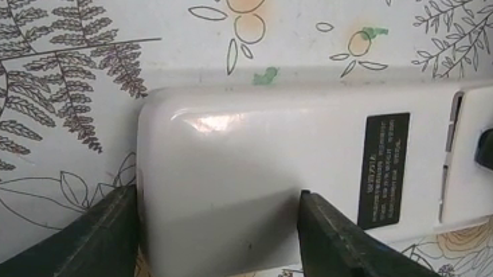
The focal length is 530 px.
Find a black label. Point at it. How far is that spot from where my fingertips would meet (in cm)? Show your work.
Where the fingertips would meet: at (219, 204), depth ~ 14.9 cm
Black label: at (386, 141), depth ~ 16.0 cm
Ahead = object depth - fingertip depth = 16.0 - 14.9 = 1.1 cm
Right of the fingertips ~ 5.0 cm
Down from the fingertips ~ -1.8 cm
Straight-line distance = sqrt(ahead**2 + right**2 + down**2) = sqrt(1.1**2 + 5.0**2 + (-1.8)**2) = 5.4 cm
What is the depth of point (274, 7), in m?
0.154
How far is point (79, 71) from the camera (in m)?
0.137
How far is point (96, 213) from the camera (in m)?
0.123
